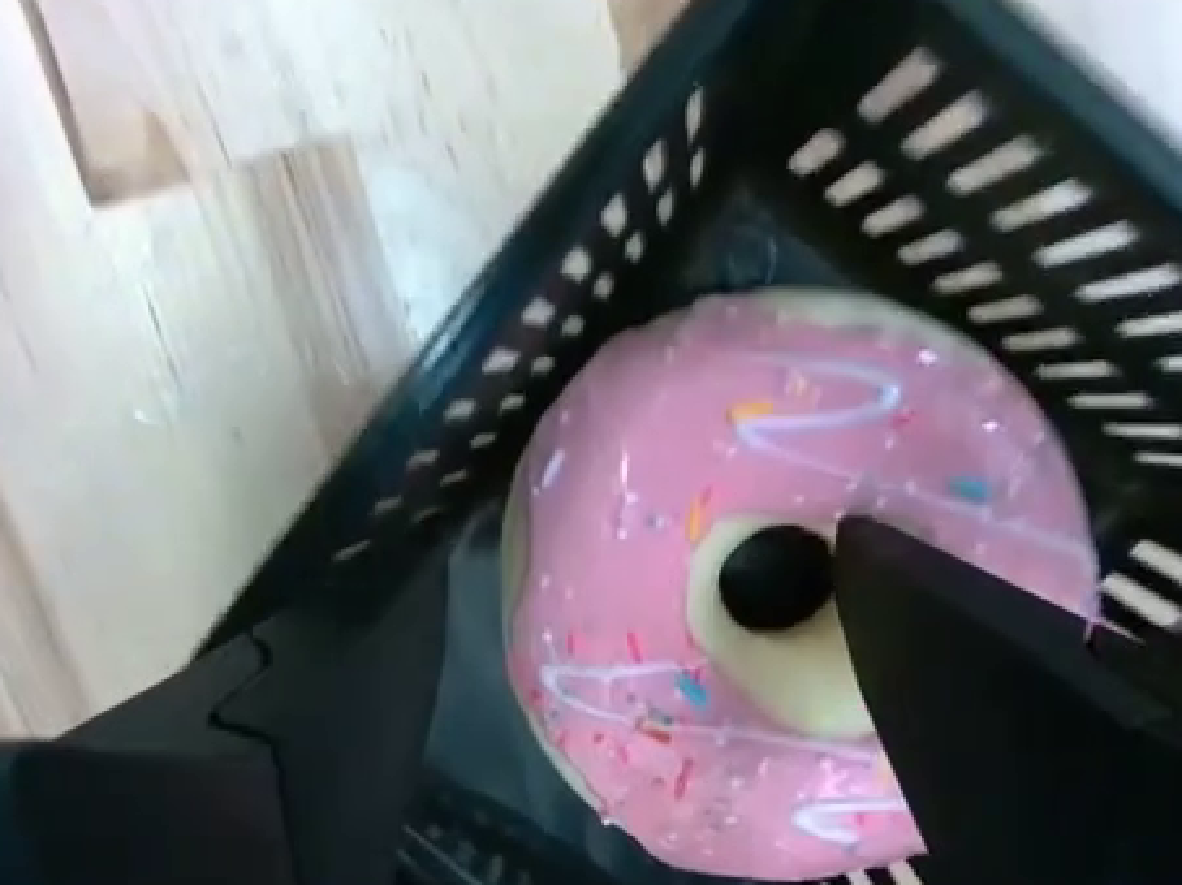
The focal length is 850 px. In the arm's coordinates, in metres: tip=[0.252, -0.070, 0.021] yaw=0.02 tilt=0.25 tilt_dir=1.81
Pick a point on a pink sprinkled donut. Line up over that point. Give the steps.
Pink sprinkled donut: pixel (662, 469)
Going straight down, the gripper lands at: (663, 565)
Offset right in the picture ≈ -0.001 m
Offset up in the picture ≈ 0.013 m
Picture right, in the arm's axes = (cos(yaw), sin(yaw)) = (cos(0.02), sin(0.02)) = (1.000, 0.020)
Picture up, in the arm's axes = (-sin(yaw), cos(yaw)) = (-0.020, 1.000)
Move = offset right × picture right + offset up × picture up = -0.001 × (1.000, 0.020) + 0.013 × (-0.020, 1.000) = (-0.001, 0.013) m
Goal = tip + move = (0.252, -0.070) + (-0.001, 0.013) = (0.251, -0.057) m
Length of the move = √((-0.001)² + 0.013²) = 0.013 m
Lined up before the move (within 0.02 m)? 0.013 < 0.02, so yes
